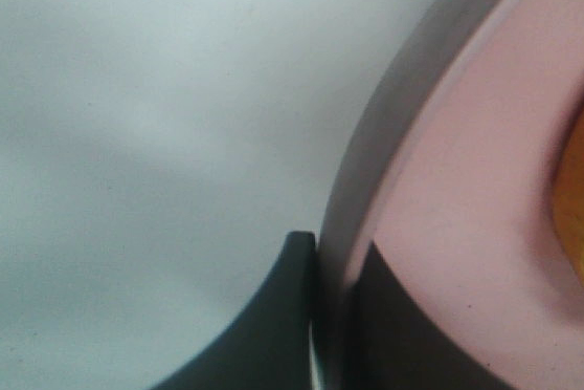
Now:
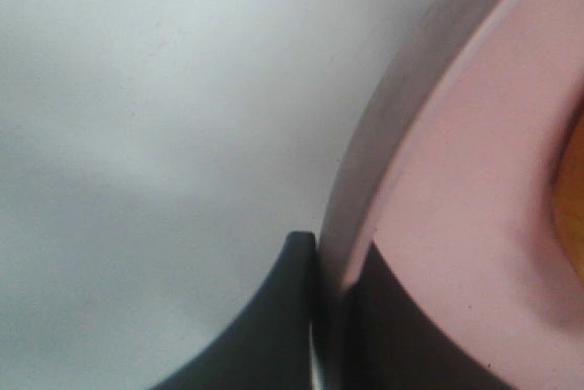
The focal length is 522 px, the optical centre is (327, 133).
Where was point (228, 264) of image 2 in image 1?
[303, 210]
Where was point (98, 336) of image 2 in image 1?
[197, 268]
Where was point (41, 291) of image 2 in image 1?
[151, 228]
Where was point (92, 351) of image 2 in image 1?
[191, 282]
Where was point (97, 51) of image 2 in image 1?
[196, 20]
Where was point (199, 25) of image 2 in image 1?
out of view
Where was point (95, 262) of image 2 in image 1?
[194, 204]
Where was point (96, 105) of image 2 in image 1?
[195, 67]
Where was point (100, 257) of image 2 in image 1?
[198, 200]
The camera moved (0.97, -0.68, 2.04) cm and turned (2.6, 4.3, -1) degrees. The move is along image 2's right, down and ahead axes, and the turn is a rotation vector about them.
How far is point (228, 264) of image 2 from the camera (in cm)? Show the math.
Match in image 1: (303, 210)
Lens distortion: small
Corrected for the turn = (303, 210) rotated by (-2.6, -4.3, 1) degrees = (262, 234)
Parallax in x = 262 − 228 = 34 px
Pixels from centre = 262 − 327 = -65 px
Depth = (focal length × move right − pixels from centre × move ahead) ÷ parallax = (522 × 0.97 − (-65) × 2.04) ÷ 34 = (506.34 − (-132.6)) ÷ 34 = 638.94 ÷ 34 = 18.8 cm
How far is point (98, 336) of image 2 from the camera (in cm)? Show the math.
Match in image 1: (197, 268)
Lens distortion: small
Corrected for the turn = (197, 268) rotated by (-2.6, -4.3, 1) degrees = (150, 294)
Parallax in x = 150 − 98 = 52 px
Pixels from centre = 150 − 327 = -177 px
Depth = (focal length × move right − pixels from centre × move ahead) ÷ parallax = (522 × 0.97 − (-177) × 2.04) ÷ 52 = (506.34 − (-361.08)) ÷ 52 = 867.42 ÷ 52 = 16.7 cm
